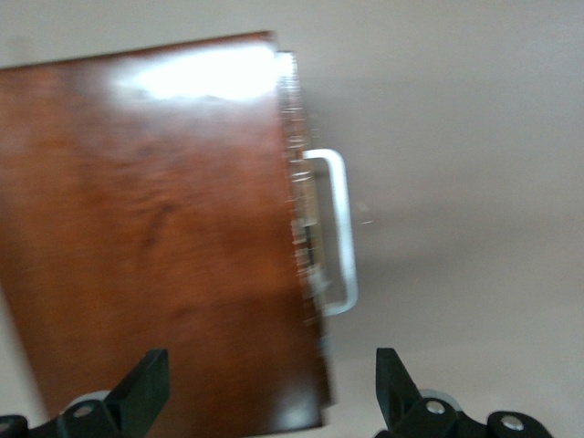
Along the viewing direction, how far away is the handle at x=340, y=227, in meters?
0.502 m
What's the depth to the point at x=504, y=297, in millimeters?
533 mm
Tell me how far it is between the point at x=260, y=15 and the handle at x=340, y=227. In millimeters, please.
293 mm
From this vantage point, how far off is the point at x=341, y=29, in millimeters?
442 mm
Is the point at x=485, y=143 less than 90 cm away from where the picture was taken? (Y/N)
Y
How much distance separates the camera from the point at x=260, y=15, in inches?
17.2 in
